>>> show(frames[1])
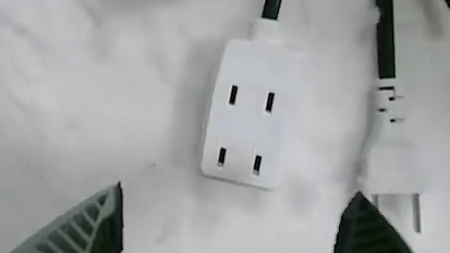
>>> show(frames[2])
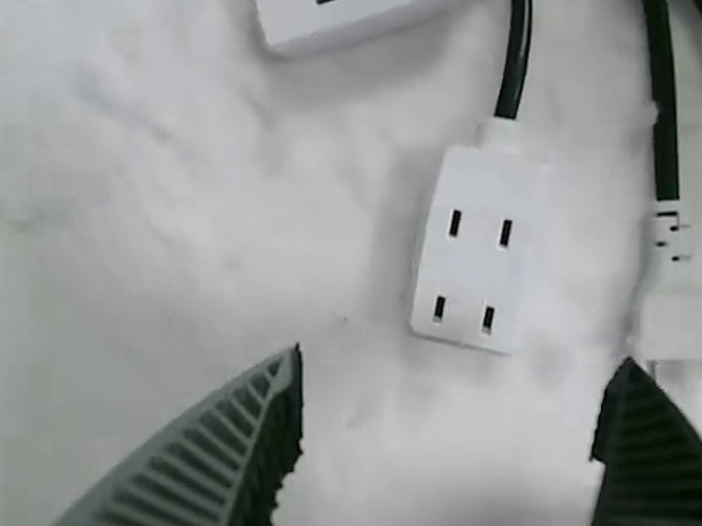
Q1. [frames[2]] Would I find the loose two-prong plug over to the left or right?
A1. right

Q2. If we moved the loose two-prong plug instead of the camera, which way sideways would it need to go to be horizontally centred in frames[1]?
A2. left

